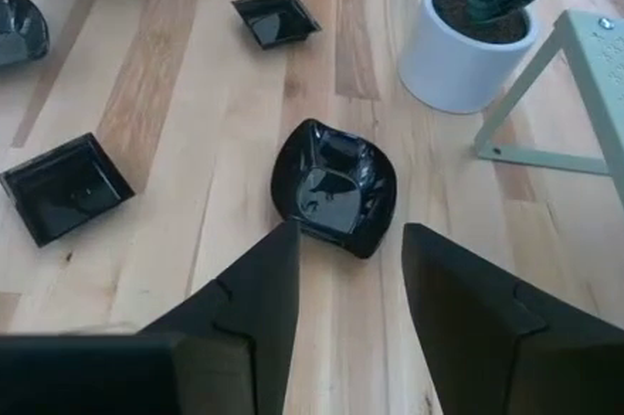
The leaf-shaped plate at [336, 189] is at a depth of 0.314 m.
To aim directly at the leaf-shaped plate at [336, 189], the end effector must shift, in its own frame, down.
